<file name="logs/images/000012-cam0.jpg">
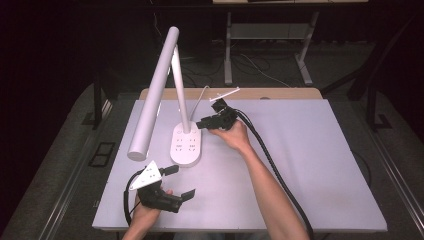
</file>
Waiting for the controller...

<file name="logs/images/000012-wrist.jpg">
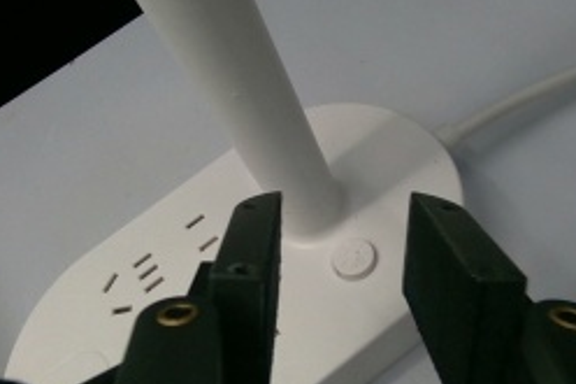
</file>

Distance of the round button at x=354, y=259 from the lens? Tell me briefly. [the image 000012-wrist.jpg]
Somewhere near 16.0 centimetres.
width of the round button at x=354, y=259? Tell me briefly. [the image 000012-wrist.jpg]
Looks like 1.4 centimetres.
